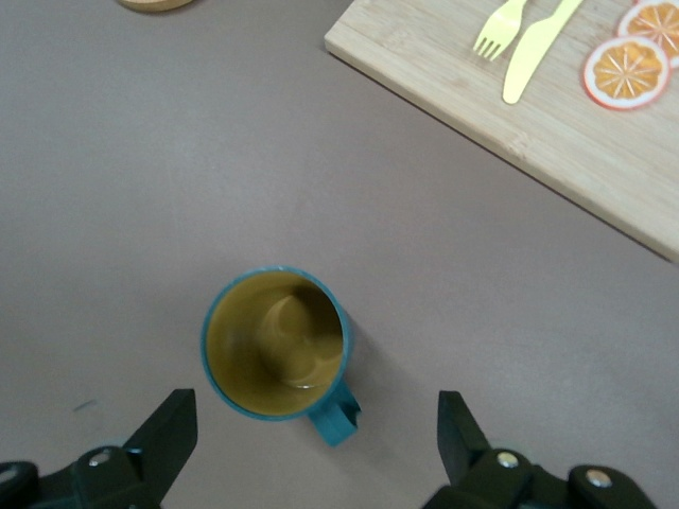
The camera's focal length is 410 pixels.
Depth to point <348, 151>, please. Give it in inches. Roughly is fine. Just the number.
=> 14
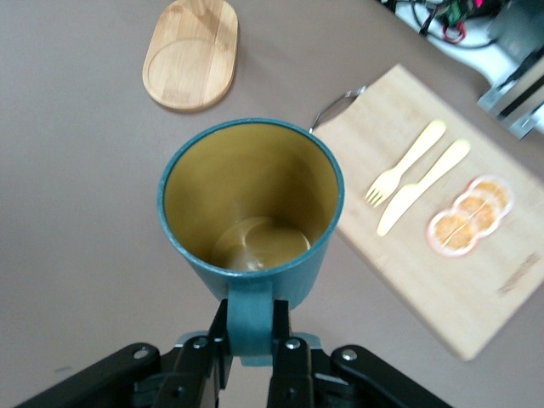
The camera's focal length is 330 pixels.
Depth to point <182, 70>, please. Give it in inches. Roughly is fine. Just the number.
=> 20
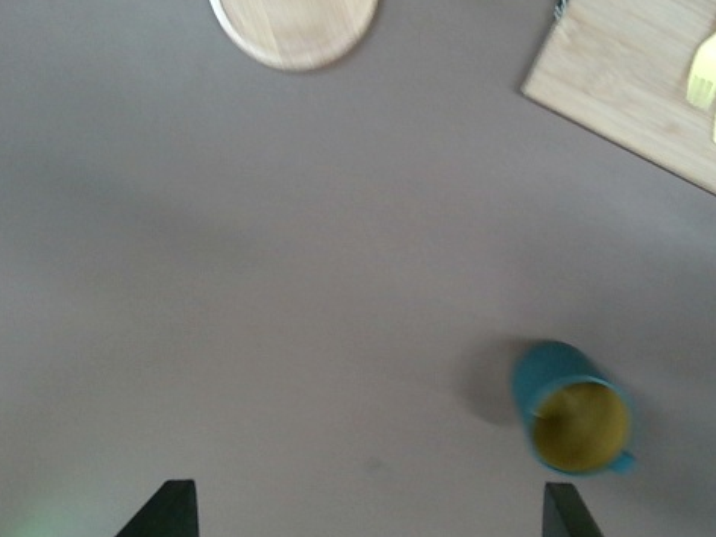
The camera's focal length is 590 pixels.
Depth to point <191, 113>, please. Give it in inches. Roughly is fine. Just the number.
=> 20
